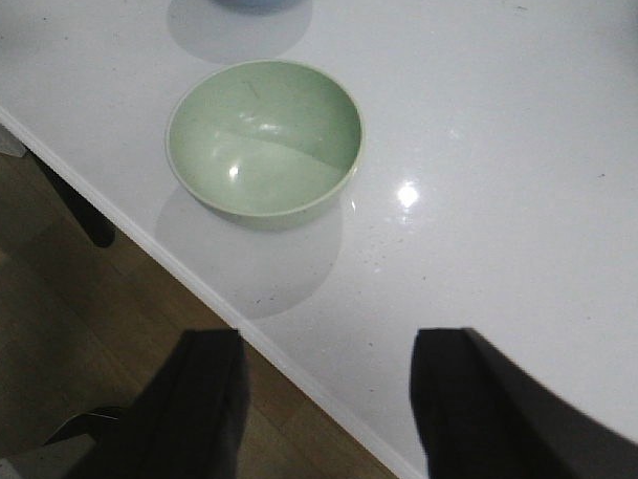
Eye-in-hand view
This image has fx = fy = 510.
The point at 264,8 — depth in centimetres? 49.0 cm
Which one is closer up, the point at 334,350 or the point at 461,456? the point at 461,456
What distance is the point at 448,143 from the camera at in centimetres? 41.9 cm
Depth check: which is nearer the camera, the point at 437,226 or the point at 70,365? the point at 437,226
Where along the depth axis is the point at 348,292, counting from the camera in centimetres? 35.7 cm
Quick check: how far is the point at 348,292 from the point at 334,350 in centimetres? 4.1 cm
